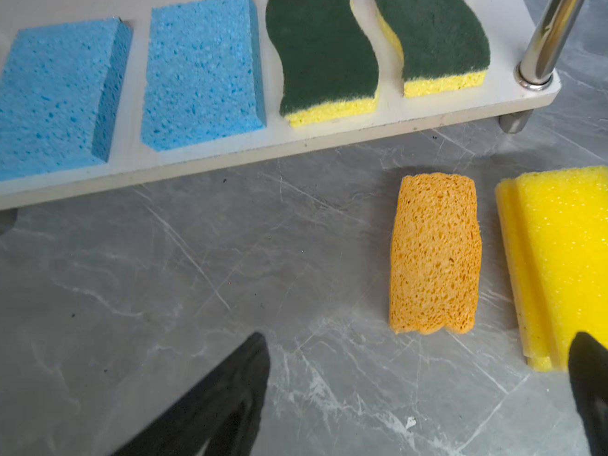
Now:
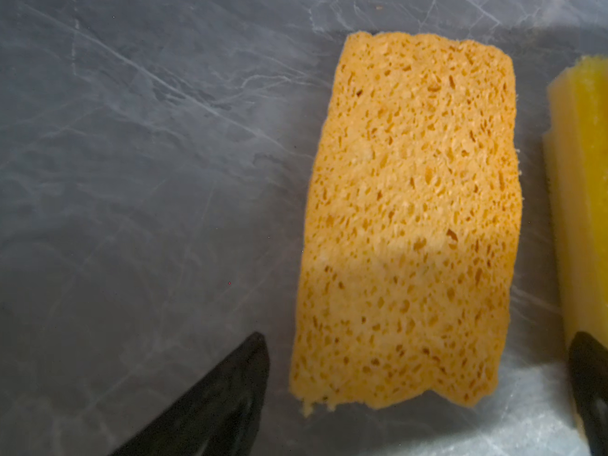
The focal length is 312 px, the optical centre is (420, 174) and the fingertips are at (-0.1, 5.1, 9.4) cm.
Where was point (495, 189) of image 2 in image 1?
[469, 239]
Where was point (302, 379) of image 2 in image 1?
[394, 319]
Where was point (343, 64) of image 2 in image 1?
[401, 190]
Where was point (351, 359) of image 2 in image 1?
[412, 312]
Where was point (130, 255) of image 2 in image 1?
[309, 280]
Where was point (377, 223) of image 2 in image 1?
[420, 256]
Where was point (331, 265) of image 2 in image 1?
[402, 274]
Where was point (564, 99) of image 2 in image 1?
[498, 196]
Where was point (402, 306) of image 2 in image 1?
[432, 291]
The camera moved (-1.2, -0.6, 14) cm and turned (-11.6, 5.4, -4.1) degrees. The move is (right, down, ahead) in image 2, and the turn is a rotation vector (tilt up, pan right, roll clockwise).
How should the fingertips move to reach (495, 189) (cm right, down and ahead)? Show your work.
In image 1: (469, 239)
Lens distortion: small
With the camera's turn undone = (469, 239) rotated by (11.6, -5.4, 4.1) degrees = (436, 177)
Disparity in x = 436 - 495 = -59 px
Pixels from centre = 436 - 420 = 16 px
Depth = (focal length · move right - pixels from centre · move ahead) / disparity = (312 · (-1.2) - 16 · 14) / (-59) = (-374.4 - 224) / (-59) = -598.4 / (-59) = 10.1 cm
Right of the camera = (x - centre x) · depth / focal length = (495 - 420) · 10.1 / 312 = 2.4 cm
Down from the camera = (y - centre y) · depth / focal length = (189 - 174) · 10.1 / 312 = 0.5 cm
From the fingertips = (right, down, depth) - fingertips = (2.4, 0.5, 10.1) - (-0.1, 5.1, 9.4) = (2.5, -4.6, 0.7) cm
Between the fingers? no
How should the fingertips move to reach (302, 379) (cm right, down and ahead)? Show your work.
In image 1: (394, 319)
Lens distortion: small, but non-square pixels can throw off triangulation
Depth ≈ 8.4 cm
Right of the camera ≈ -3.2 cm
Down from the camera ≈ 5.2 cm
From the fingertips = (right, down, depth) - fingertips = (-3.2, 5.2, 8.4) - (-0.1, 5.1, 9.4) = (-3.1, 0.1, -1.0) cm
Between the fingers? maybe
